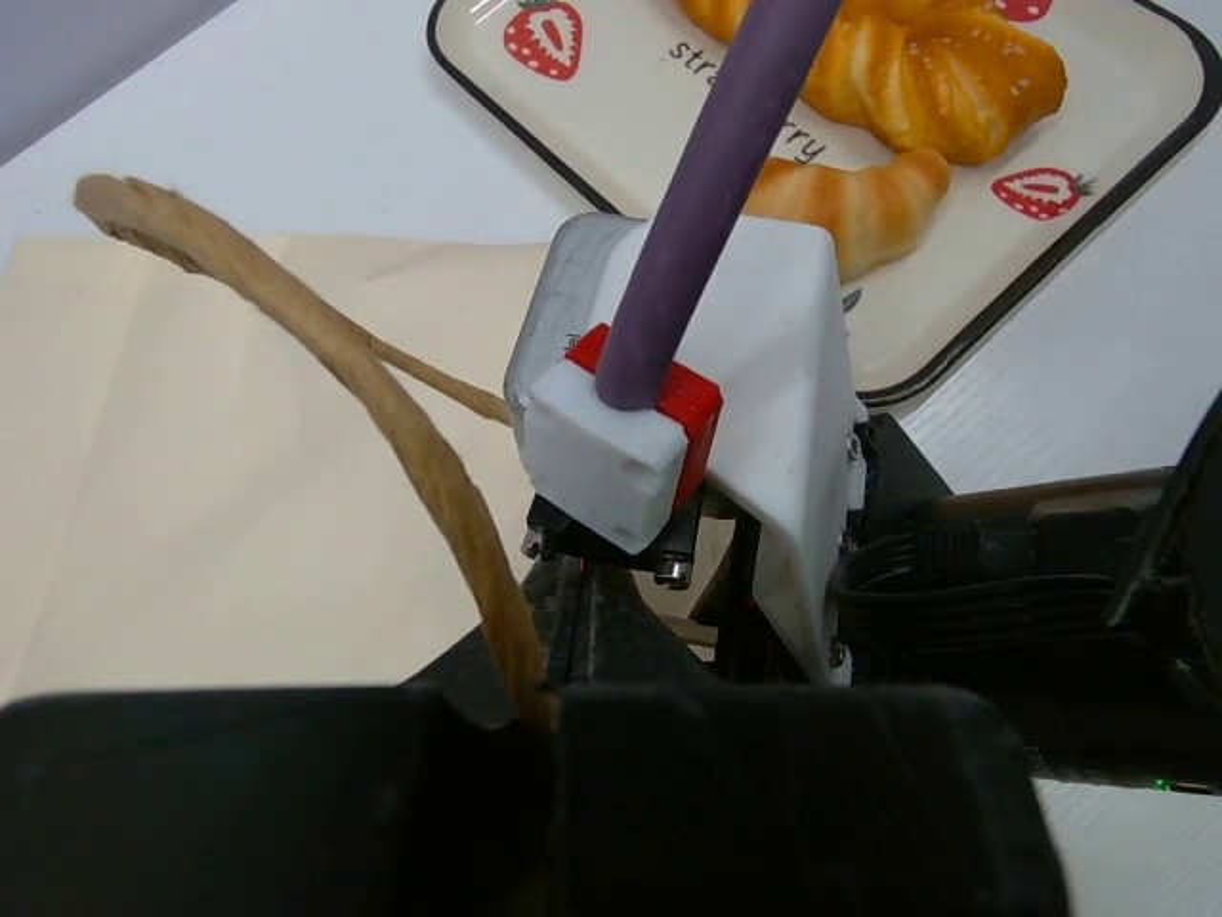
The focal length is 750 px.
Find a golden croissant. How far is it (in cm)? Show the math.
Pixel: (875, 211)
Edge pixels: (846, 173), (853, 280)
Size in the image = √((853 − 846)² + (280 − 173)²) = 107 px
Real size ≈ 4.7 cm
Depth = focal length × real size ÷ size in the image = 750 × 4.7 ÷ 107 = 32.9 cm
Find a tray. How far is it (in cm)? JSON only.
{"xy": [608, 115], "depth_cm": 40.7}
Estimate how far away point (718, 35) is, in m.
0.399
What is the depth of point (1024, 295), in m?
0.339
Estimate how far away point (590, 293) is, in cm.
10.7
